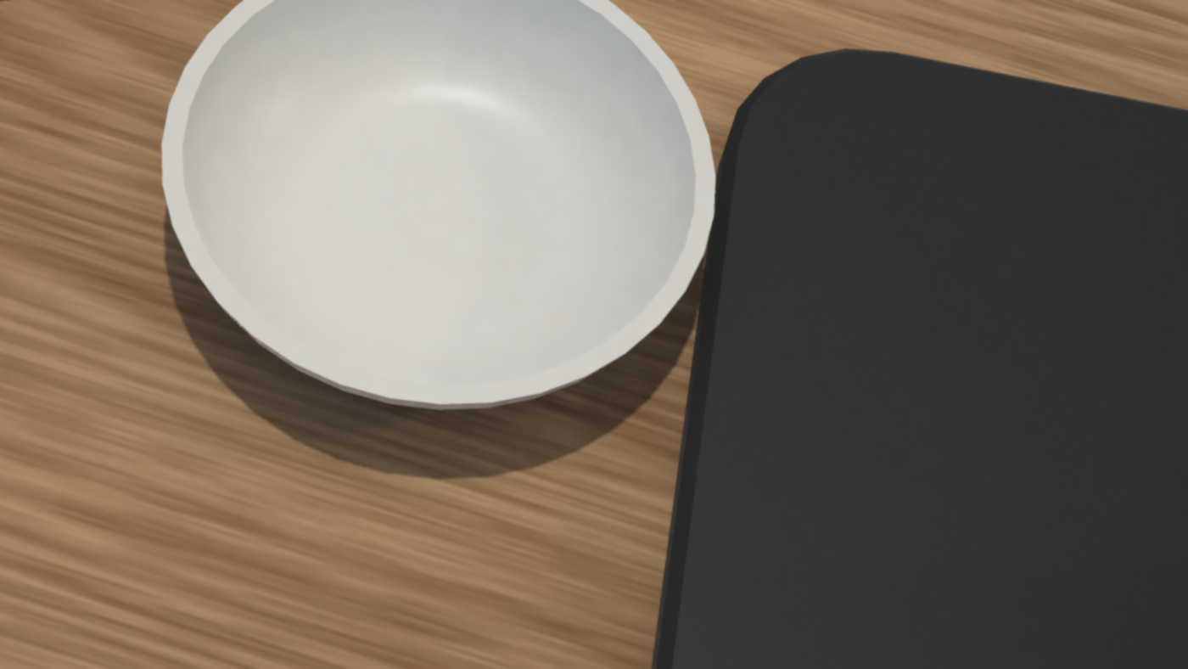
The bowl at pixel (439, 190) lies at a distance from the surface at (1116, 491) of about 11 centimetres.
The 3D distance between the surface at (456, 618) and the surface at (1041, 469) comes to 9 centimetres.
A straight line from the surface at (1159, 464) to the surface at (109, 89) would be 17 centimetres long.
